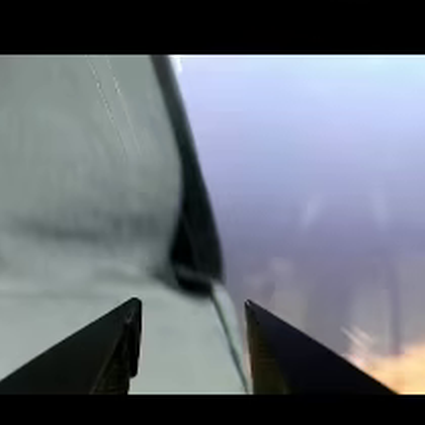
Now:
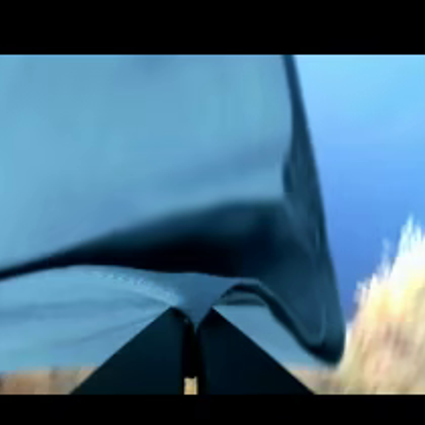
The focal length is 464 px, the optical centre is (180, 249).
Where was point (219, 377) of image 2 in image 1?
on the gripper
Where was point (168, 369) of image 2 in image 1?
on the gripper
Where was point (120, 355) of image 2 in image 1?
on the gripper
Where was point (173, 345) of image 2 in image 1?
on the gripper
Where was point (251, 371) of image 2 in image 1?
on the gripper
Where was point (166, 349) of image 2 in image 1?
on the gripper
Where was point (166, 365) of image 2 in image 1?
on the gripper
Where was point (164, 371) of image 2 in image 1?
on the gripper
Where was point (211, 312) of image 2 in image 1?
on the gripper
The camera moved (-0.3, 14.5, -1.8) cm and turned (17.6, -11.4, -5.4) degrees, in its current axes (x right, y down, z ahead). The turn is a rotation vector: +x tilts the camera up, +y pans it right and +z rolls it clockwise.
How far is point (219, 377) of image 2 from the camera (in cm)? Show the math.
Same point in image 1: it moves with the camera, so can't triangulate
Depth ~ 10.6 cm
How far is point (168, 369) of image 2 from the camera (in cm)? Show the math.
Same point in image 1: it moves with the camera, so can't triangulate
Depth ~ 11.5 cm
